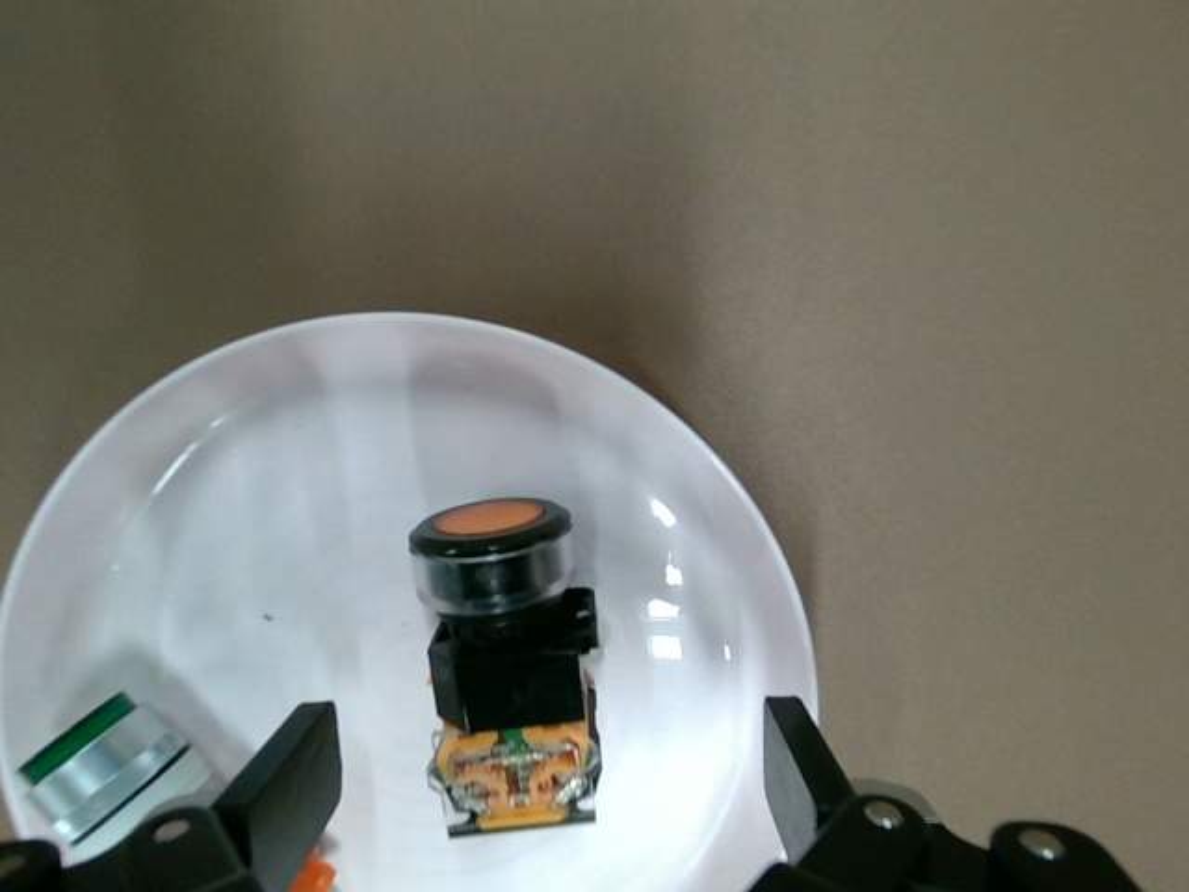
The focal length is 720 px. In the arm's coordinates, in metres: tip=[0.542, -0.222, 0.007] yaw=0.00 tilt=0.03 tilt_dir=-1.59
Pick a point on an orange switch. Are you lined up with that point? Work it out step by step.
Orange switch: at (500, 642)
Spot straight below the gripper: (551, 710)
Offset right in the picture ≈ -0.009 m
Offset up in the picture ≈ 0.021 m
Picture right, in the arm's axes = (cos(yaw), sin(yaw)) = (cos(0.00), sin(0.00)) = (1.000, 0.000)
Picture up, in the arm's axes = (-sin(yaw), cos(yaw)) = (0.000, 1.000)
Move = offset right * picture right + offset up * picture up = -0.009 * (1.000, 0.000) + 0.021 * (0.000, 1.000) = (-0.009, 0.021) m
New position = tip + move = (0.542, -0.222) + (-0.009, 0.021) = (0.533, -0.201) m
Distance to move = sqrt((-0.009)^2 + 0.021^2) = 0.023 m
Lined up (within 0.02 m)? 0.023 >= 0.02, so no
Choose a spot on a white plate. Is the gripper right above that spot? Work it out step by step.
White plate: at (279, 465)
Spot straight below the gripper: (551, 710)
Offset right in the picture ≈ -0.062 m
Offset up in the picture ≈ 0.056 m
Picture right, in the arm's axes = (cos(yaw), sin(yaw)) = (cos(0.00), sin(0.00)) = (1.000, 0.000)
Picture up, in the arm's axes = (-sin(yaw), cos(yaw)) = (0.000, 1.000)
Move = offset right * picture right + offset up * picture up = -0.062 * (1.000, 0.000) + 0.056 * (0.000, 1.000) = (-0.062, 0.056) m
New position = tip + move = (0.542, -0.222) + (-0.062, 0.056) = (0.480, -0.166) m
Distance to move = sqrt((-0.062)^2 + 0.056^2) = 0.084 m
Lined up (within 0.02 m)? 0.084 >= 0.02, so no
